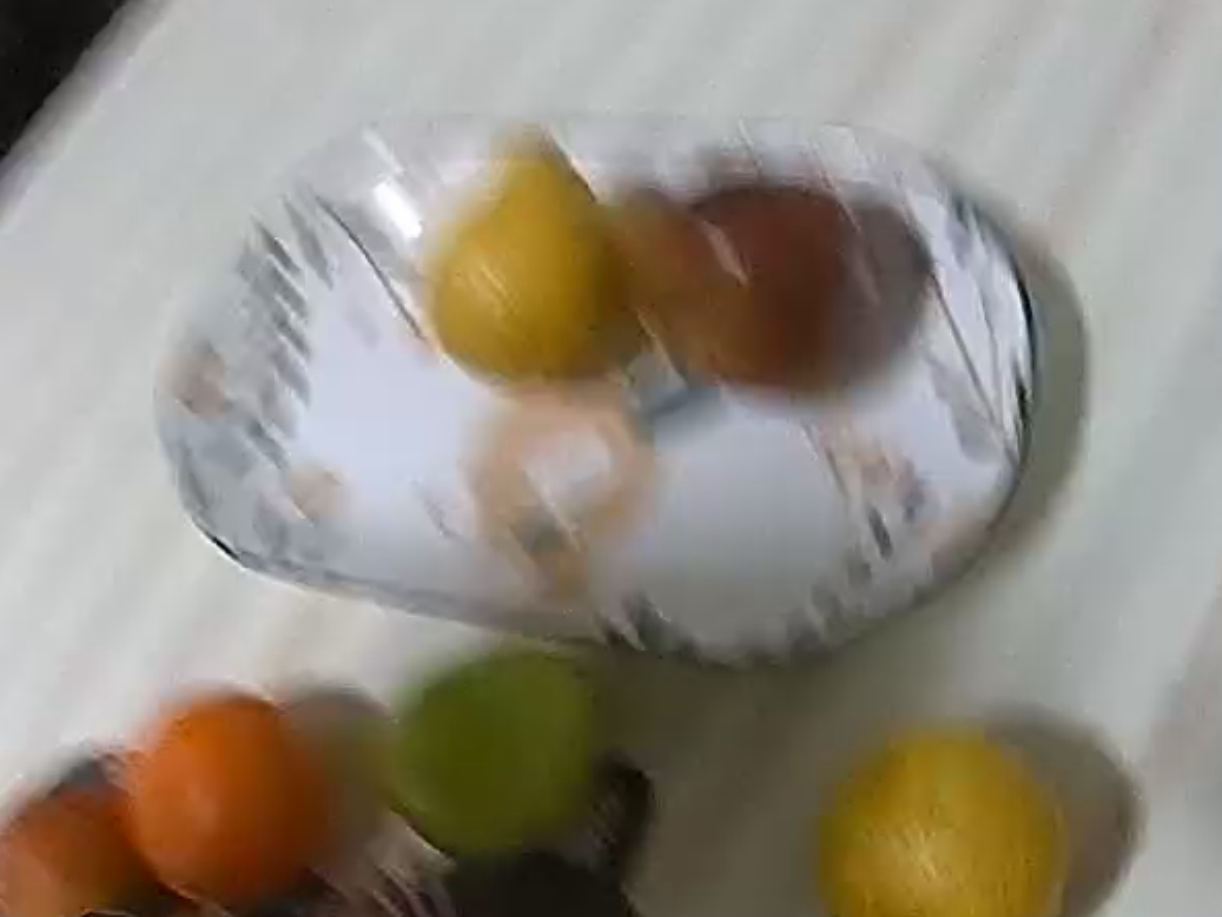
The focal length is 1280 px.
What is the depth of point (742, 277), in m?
0.316
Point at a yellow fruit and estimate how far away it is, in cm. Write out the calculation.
Pixel: (946, 837)
Opposite edges: (820, 849), (1066, 849)
Span in the image = 1066 - 820 = 246 px
Actual span ≈ 5.5 cm
Distance = focal length × actual span / span in the image = 1280 × 5.5 / 246 = 28.6 cm
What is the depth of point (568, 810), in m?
0.323
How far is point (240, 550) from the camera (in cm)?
37.9
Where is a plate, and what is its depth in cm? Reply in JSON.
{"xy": [647, 511], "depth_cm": 36.3}
